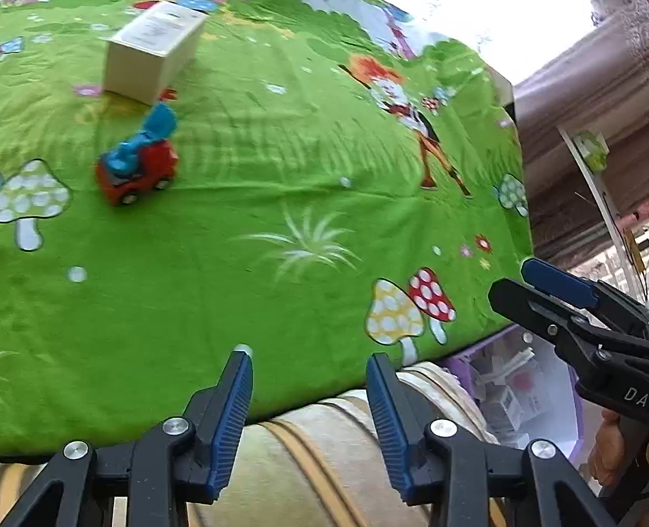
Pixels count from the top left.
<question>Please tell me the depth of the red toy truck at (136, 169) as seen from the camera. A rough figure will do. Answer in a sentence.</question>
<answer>The red toy truck at (136, 169) sits about 191mm away.</answer>
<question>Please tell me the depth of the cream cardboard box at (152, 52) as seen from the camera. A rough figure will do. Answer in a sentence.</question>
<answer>The cream cardboard box at (152, 52) sits about 196mm away.</answer>
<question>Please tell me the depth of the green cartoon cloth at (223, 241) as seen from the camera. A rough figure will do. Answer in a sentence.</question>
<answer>The green cartoon cloth at (223, 241) sits about 228mm away.</answer>
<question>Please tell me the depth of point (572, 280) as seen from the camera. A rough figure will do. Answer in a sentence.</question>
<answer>Point (572, 280) sits about 189mm away.</answer>
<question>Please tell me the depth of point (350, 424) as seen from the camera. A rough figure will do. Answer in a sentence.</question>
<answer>Point (350, 424) sits about 184mm away.</answer>
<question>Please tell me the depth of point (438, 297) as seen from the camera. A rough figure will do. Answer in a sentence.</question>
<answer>Point (438, 297) sits about 325mm away.</answer>
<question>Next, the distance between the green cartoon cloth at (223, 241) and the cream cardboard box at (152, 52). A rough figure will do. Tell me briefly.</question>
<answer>153mm</answer>
